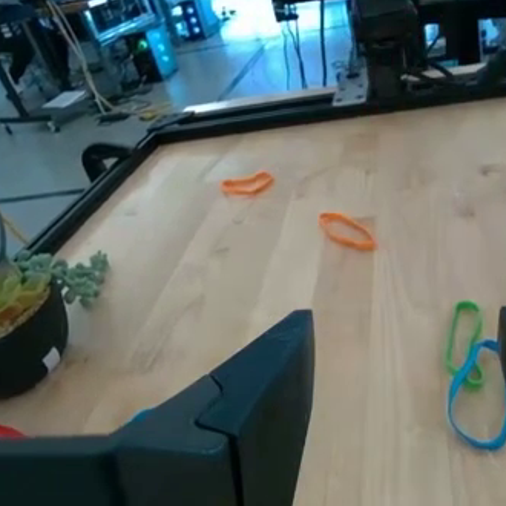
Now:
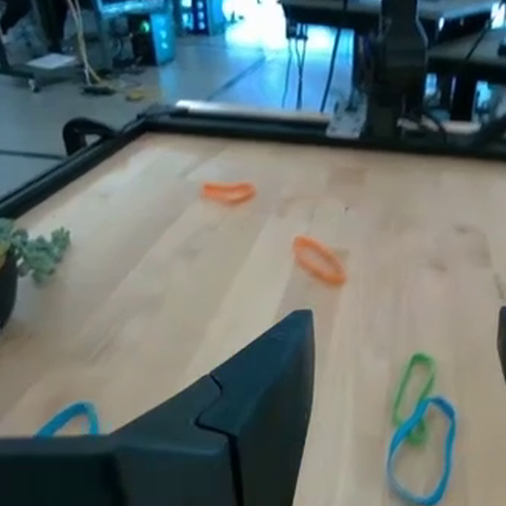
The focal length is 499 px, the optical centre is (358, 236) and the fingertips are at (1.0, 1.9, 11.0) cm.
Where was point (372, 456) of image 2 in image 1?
[432, 407]
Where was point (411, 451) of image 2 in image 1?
[470, 397]
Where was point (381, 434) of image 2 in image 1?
[438, 386]
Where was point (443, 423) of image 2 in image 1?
[499, 365]
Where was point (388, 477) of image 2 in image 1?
[451, 425]
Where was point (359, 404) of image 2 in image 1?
[410, 361]
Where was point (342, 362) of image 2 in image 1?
[387, 324]
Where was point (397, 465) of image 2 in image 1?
[458, 412]
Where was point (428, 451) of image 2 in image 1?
[488, 394]
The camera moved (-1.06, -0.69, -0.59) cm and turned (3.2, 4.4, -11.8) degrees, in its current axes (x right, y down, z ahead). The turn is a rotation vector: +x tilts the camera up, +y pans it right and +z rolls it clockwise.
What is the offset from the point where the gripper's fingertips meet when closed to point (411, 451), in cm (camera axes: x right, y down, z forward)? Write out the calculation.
Match in image 1: (470, 397)
Lens distortion: small
Corrected for the turn = (470, 397) rotated by (-3.2, -4.4, 11.8) degrees = (394, 442)
Parallax in x = 394 - 411 = -17 px
Pixels from centre = 394 - 358 = 36 px
Depth = (focal length * move right - pixels from centre * move ahead) / parallax = (499 * (-1.06) - 36 * (-0.59)) / (-17) = (-528.94 - (-21.24)) / (-17) = -507.7 / (-17) = 29.9 cm
Right of the camera = (x - centre x) * depth / focal length = (411 - 358) * 29.9 / 499 = 3.2 cm
Down from the camera = (y - centre y) * depth / focal length = (451 - 236) * 29.9 / 499 = 12.9 cm
Offset = (right, down, depth) - fingertips = (3.2, 12.9, 29.9) - (1.0, 1.9, 11.0) = (2.2, 11.0, 18.9) cm
Between the fingers? no
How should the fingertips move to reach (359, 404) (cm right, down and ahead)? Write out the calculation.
Match in image 1: (410, 361)
Lens distortion: small
Corrected for the turn = (410, 361) rotated by (-3.2, -4.4, 11.8) degrees = (342, 395)
Parallax in x = 342 - 359 = -17 px
Pixels from centre = 342 - 358 = -16 px
Depth = (focal length * move right - pixels from centre * move ahead) / parallax = (499 * (-1.06) - (-16) * (-0.59)) / (-17) = (-528.94 - 9.44) / (-17) = -538.38 / (-17) = 31.7 cm
Right of the camera = (x - centre x) * depth / focal length = (359 - 358) * 31.7 / 499 = 0.1 cm
Down from the camera = (y - centre y) * depth / focal length = (404 - 236) * 31.7 / 499 = 10.7 cm
Offset = (right, down, depth) - fingertips = (0.1, 10.7, 31.7) - (1.0, 1.9, 11.0) = (-0.9, 8.8, 20.7) cm
Between the fingers? no
